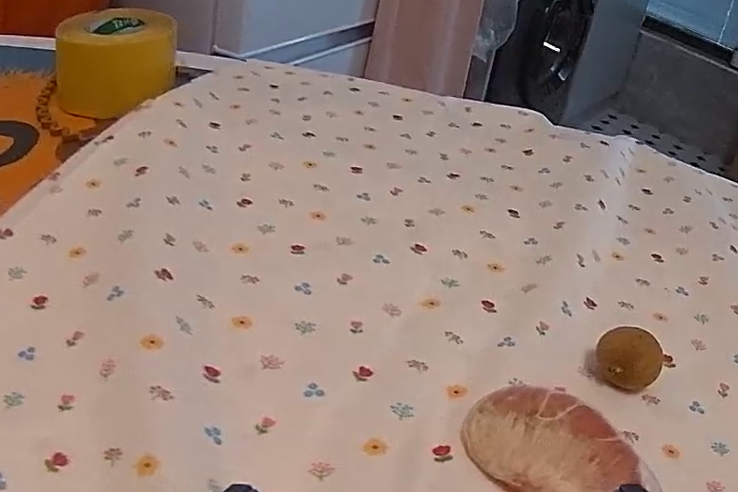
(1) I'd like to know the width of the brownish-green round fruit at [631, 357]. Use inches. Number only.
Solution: 1.1
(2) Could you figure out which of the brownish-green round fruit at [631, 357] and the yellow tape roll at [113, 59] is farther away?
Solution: yellow tape roll
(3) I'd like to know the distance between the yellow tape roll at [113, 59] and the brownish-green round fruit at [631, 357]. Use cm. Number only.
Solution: 33.6
